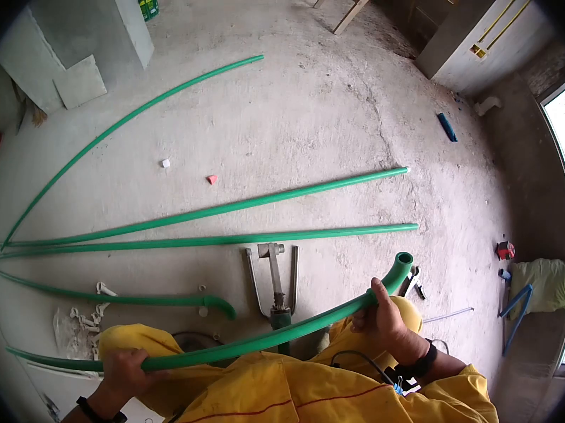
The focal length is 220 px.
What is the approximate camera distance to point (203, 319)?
1.949 feet

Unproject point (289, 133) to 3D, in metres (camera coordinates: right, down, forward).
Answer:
(0.027, -0.296, 0.783)

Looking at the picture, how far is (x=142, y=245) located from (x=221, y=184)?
35.4cm

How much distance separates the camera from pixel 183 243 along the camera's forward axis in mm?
658

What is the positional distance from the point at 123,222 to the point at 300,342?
75.9cm

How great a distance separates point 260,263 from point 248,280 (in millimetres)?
68

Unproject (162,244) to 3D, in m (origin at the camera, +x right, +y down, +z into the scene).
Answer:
(-0.400, 0.109, 0.643)

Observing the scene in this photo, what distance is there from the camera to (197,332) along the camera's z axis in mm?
585

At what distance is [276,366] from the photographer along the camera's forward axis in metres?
0.26

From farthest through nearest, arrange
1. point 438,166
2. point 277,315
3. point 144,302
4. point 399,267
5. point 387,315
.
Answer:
point 438,166 → point 144,302 → point 277,315 → point 399,267 → point 387,315

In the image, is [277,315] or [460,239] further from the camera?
[460,239]

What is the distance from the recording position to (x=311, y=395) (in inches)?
8.11

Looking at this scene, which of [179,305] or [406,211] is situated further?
[406,211]

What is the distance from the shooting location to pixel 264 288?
0.66 m

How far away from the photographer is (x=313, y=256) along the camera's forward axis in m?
0.70

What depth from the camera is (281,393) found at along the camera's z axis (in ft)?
0.70

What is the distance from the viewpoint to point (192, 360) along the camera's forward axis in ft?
0.89

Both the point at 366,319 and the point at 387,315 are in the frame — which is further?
the point at 366,319

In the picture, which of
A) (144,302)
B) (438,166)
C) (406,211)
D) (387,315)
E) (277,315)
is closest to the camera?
(387,315)

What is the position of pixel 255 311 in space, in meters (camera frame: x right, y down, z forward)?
(-0.085, 0.314, 0.628)

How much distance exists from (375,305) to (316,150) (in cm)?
59.8

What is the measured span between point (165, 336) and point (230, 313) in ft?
0.88

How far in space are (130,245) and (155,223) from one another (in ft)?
0.42
